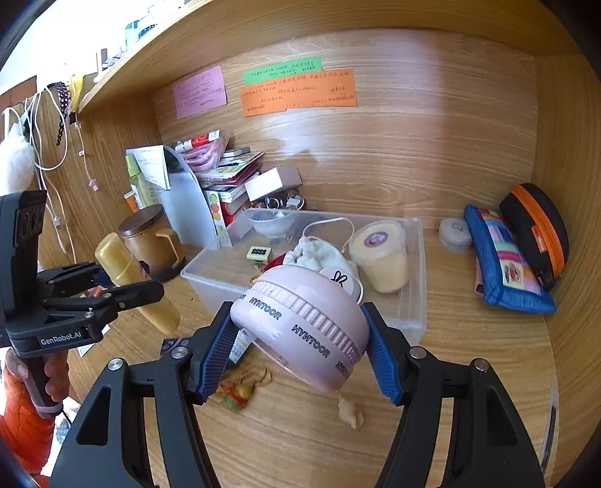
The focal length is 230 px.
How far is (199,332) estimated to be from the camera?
0.086 metres

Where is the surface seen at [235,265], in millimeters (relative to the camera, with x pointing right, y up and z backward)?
(-100, -25, -369)

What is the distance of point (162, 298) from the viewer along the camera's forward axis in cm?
17.7

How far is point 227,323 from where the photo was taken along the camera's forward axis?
0.097 meters

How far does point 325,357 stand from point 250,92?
16.78 inches

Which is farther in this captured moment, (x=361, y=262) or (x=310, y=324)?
(x=361, y=262)

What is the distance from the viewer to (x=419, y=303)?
167 mm

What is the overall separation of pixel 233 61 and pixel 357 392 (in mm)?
520

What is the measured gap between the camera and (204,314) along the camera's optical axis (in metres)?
0.291

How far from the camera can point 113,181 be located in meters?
0.371

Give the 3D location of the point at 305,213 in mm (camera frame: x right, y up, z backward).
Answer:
(12, 50, -320)

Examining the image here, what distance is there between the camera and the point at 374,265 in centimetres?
23.3

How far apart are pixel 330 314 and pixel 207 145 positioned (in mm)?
388

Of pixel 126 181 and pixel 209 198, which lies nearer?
pixel 209 198

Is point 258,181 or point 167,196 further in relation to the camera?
point 167,196

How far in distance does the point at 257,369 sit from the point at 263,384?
20 millimetres

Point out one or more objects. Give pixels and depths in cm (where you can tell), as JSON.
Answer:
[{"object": "clear plastic bin", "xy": [413, 300]}, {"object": "small tasselled charm", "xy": [240, 389], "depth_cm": 18.6}, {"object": "cream-coloured lidded cup", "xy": [379, 259], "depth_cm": 22.6}, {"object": "blue patterned pouch", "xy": [503, 263]}, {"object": "orange zip", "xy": [537, 229]}, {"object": "round pink device lettered HYNTOOR", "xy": [302, 325], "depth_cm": 7.5}]

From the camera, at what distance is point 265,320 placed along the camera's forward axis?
3.10 inches
